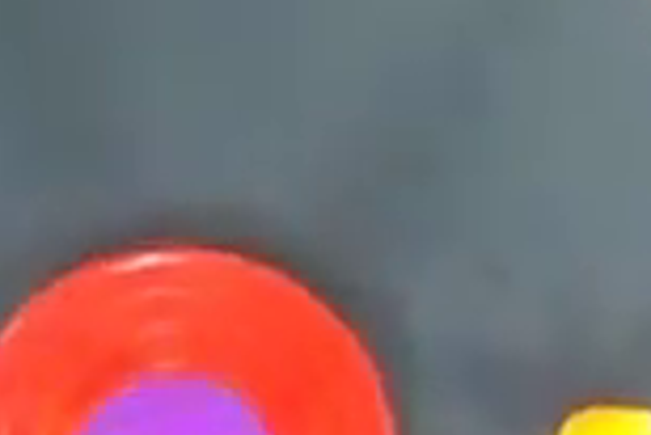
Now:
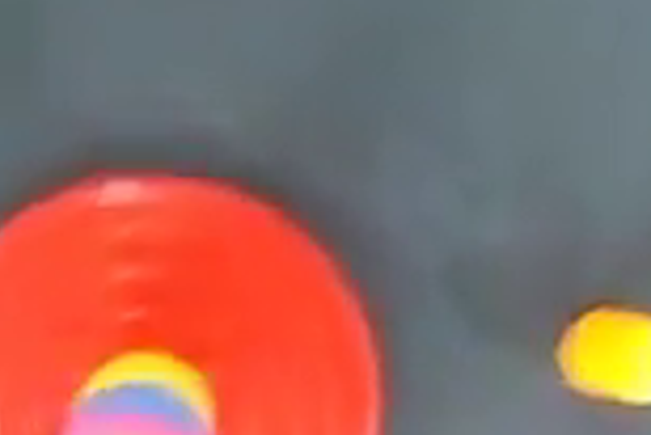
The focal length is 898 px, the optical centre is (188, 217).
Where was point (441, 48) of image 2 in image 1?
[464, 163]
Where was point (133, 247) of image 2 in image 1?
[175, 313]
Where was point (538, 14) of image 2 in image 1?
[550, 140]
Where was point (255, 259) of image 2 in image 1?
[293, 333]
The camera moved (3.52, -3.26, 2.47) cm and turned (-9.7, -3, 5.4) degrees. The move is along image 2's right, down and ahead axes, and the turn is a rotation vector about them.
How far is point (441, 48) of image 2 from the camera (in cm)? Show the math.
Same point in image 1: (464, 163)
Lens distortion: too large to triangulate
Estimated depth: about 34.0 cm
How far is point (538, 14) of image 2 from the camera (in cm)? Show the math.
Same point in image 1: (550, 140)
Lens distortion: too large to triangulate
Estimated depth: about 34.2 cm
